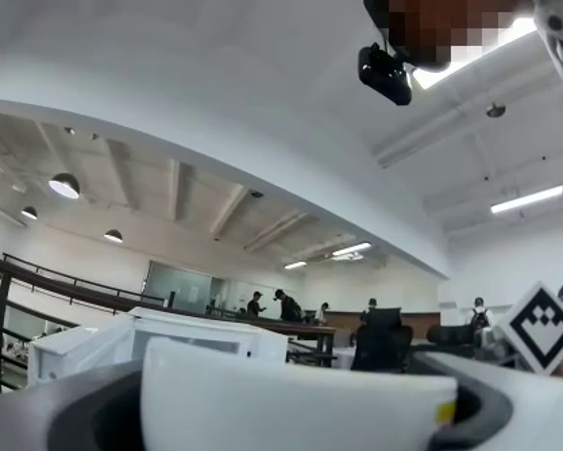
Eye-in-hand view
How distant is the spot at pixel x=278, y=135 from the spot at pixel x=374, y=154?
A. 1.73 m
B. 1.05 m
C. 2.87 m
A
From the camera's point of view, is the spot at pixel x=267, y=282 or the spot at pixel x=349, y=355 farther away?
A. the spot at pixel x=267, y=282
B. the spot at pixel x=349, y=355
A
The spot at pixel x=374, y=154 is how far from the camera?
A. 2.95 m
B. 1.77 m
A
